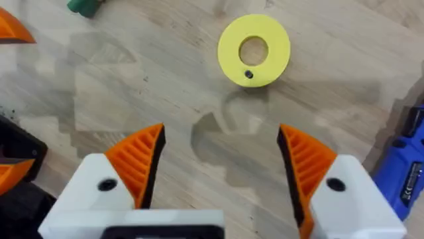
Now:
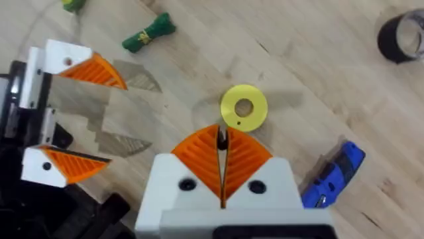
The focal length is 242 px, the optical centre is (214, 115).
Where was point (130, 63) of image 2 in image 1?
[90, 33]
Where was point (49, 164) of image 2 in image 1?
out of view
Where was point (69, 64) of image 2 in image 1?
out of view
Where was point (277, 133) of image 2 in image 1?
[315, 81]
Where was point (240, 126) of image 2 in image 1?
[253, 80]
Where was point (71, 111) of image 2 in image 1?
[37, 112]
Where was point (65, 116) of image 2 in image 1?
[33, 121]
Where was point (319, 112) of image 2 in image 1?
[378, 31]
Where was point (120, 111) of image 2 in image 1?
[92, 99]
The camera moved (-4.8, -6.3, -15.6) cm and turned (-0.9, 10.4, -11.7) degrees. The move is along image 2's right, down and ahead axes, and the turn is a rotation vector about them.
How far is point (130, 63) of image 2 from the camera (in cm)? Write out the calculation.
Same point in image 1: (90, 33)
Lens distortion: small
With the camera's turn undone = (90, 33) rotated by (0.9, -10.4, 11.7) degrees = (51, -12)
Disparity in x = 51 - 130 = -79 px
Pixels from centre = 51 - 214 = -163 px
Depth = (focal length * move right - pixels from centre * move ahead) / disparity = (242 * (-4.8) - (-163) * (-15.6)) / (-79) = (-1161.6 - 2542.8) / (-79) = -3704.4 / (-79) = 46.9 cm
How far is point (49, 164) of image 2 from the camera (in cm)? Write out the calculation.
Same point in image 1: out of view, so can't triangulate
Depth by eye ≈ 30.1 cm
